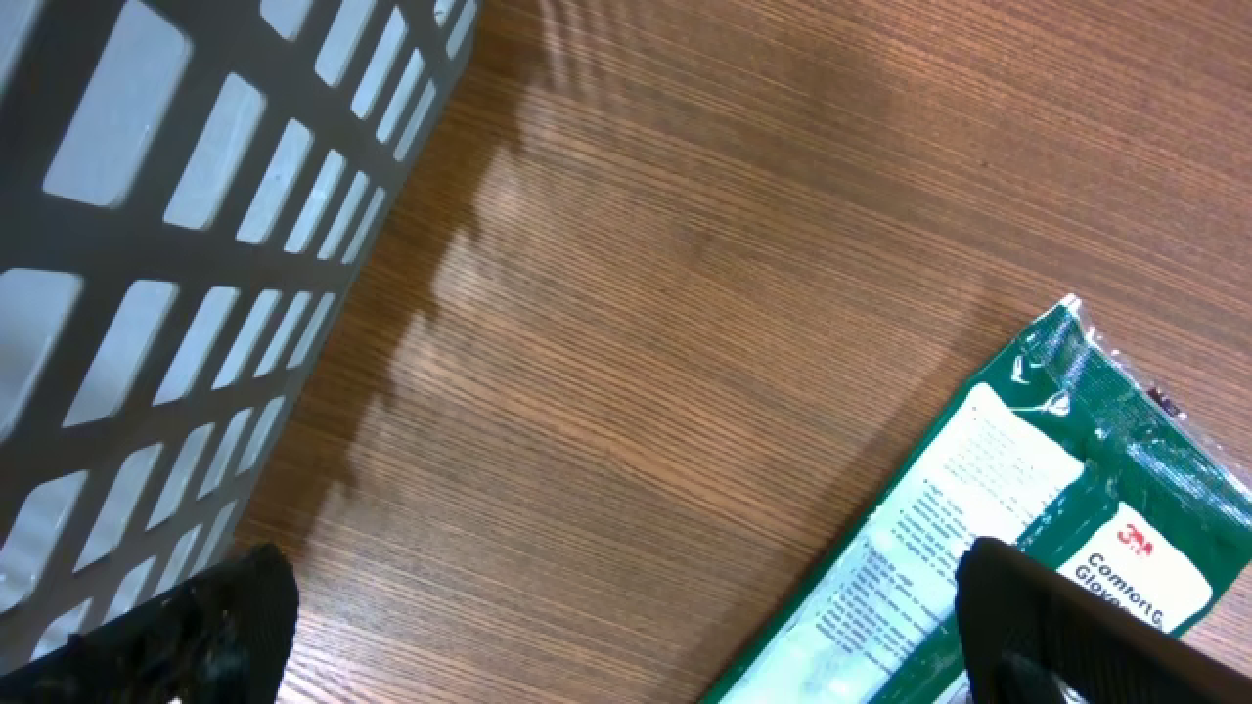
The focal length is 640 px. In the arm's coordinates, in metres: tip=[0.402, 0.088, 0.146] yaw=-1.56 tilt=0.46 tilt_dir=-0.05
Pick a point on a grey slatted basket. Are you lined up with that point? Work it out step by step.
Grey slatted basket: pixel (216, 124)
Where the gripper would land: (614, 441)
Gap right in the image ≈ -0.066 m
Gap up in the image ≈ 0.070 m
Image right, in the arm's axes = (cos(yaw), sin(yaw)) = (cos(-1.56), sin(-1.56)) = (0.011, -1.000)
Image up, in the arm's axes = (-sin(yaw), cos(yaw)) = (1.000, 0.011)
Move = gap right × image right + gap up × image up = -0.066 × (0.011, -1.000) + 0.070 × (1.000, 0.011) = (0.069, 0.067) m
Goal = tip + move = (0.402, 0.088) + (0.069, 0.067) = (0.471, 0.155) m
Distance to move = √(0.069² + 0.067²) = 0.096 m
Lined up (within 0.02 m)? 0.096 ≥ 0.02, so no
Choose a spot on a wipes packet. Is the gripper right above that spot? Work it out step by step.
Wipes packet: pixel (1063, 466)
Where the gripper would land: (614, 441)
Gap right in the image ≈ 0.176 m
Gap up in the image ≈ -0.009 m
Image right, in the arm's axes = (cos(yaw), sin(yaw)) = (cos(-1.56), sin(-1.56)) = (0.011, -1.000)
Image up, in the arm's axes = (-sin(yaw), cos(yaw)) = (1.000, 0.011)
Move = gap right × image right + gap up × image up = 0.176 × (0.011, -1.000) + (-0.009) × (1.000, 0.011) = (-0.007, -0.176) m
Goal = tip + move = (0.402, 0.088) + (-0.007, -0.176) = (0.395, -0.088) m
Distance to move = √((-0.007)² + (-0.176)²) = 0.176 m
Lined up (within 0.02 m)? 0.176 ≥ 0.02, so no
